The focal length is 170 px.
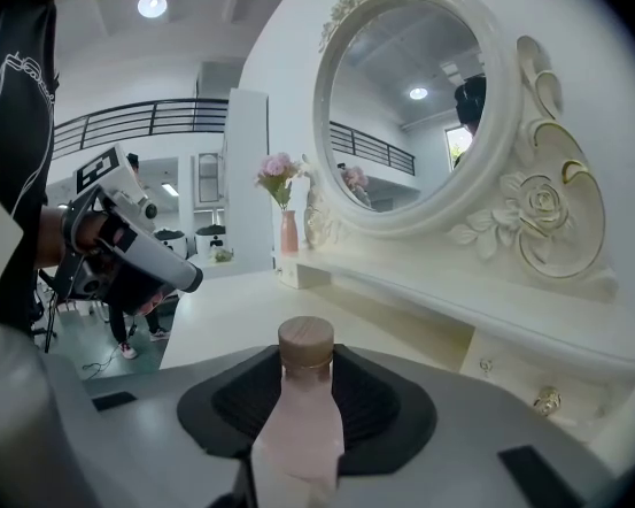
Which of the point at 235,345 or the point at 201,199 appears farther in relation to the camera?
the point at 201,199

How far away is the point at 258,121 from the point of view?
92.4 cm

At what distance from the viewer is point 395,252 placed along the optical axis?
1.044 feet

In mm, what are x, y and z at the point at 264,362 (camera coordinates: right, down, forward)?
(-28, 60, 83)

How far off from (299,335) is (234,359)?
0.039 meters

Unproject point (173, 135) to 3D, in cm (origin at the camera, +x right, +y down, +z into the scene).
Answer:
(-230.8, -200.0, 199.8)

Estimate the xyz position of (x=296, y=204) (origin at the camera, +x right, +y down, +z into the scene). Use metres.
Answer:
(-0.069, -0.170, 0.573)

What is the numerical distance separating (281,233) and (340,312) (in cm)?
32.8

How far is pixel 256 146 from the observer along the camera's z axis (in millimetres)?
943

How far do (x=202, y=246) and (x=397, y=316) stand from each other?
2.228m

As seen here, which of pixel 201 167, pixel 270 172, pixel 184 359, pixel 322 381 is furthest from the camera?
pixel 201 167

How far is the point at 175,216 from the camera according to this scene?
3016 mm

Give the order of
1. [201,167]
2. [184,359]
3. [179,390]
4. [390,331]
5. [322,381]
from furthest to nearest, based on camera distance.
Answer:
[201,167]
[390,331]
[184,359]
[322,381]
[179,390]

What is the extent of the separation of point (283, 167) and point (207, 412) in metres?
0.485

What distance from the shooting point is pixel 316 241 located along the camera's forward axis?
1.838 ft

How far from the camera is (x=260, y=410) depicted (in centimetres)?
7.3

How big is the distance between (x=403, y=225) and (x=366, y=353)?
0.833 ft

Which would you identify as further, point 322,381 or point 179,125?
point 179,125

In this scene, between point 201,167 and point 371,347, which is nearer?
point 371,347

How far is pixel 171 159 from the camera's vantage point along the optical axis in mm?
2074

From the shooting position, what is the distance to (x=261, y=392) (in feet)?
0.250

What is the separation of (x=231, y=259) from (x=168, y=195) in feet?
11.745

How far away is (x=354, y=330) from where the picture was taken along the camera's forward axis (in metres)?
0.268
